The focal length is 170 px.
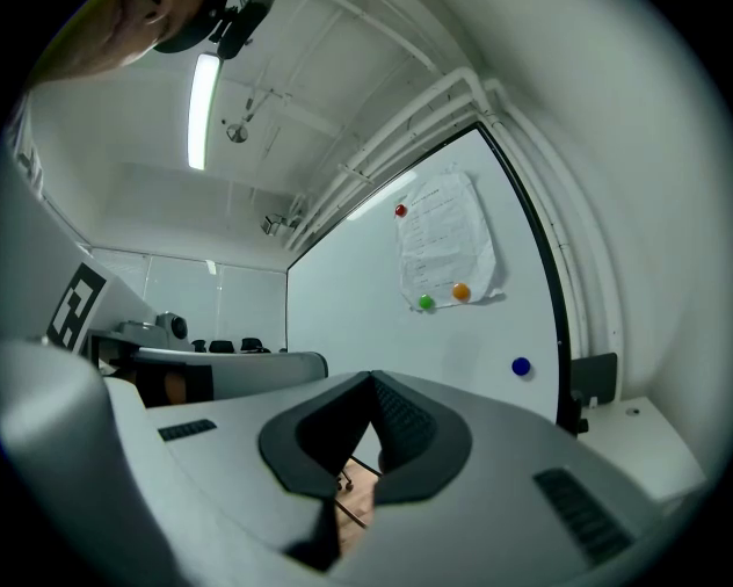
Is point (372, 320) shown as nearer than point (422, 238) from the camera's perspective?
No

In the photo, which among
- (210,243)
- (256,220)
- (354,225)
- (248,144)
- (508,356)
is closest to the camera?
(508,356)

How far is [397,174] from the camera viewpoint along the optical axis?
43.9cm

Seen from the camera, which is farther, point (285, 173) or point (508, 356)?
point (285, 173)

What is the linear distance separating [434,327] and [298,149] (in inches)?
105.93

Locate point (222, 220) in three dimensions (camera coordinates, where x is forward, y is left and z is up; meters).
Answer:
(2.287, 2.390, 1.182)

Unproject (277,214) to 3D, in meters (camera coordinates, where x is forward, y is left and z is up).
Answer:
(2.909, 1.668, 1.483)

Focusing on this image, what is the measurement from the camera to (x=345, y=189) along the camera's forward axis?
176.2cm

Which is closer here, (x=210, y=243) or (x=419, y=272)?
(x=419, y=272)

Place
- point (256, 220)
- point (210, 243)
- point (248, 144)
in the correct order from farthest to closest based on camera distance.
point (256, 220) > point (210, 243) > point (248, 144)

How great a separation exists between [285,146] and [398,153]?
1562 millimetres

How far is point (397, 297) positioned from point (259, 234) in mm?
3159

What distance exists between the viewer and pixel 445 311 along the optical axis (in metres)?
0.323

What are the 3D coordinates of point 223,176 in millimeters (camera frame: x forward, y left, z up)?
(1943, 2220, 1782)

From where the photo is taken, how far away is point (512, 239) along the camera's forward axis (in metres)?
0.235

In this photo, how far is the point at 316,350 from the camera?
0.710m

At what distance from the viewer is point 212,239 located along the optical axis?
217.4 cm

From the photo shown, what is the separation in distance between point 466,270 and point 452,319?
0.095 meters

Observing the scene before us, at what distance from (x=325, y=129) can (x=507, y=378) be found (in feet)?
8.333

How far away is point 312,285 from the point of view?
30.38 inches

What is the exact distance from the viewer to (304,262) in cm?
88.0

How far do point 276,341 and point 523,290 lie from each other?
9.840 ft

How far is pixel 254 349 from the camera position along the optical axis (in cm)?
223.4
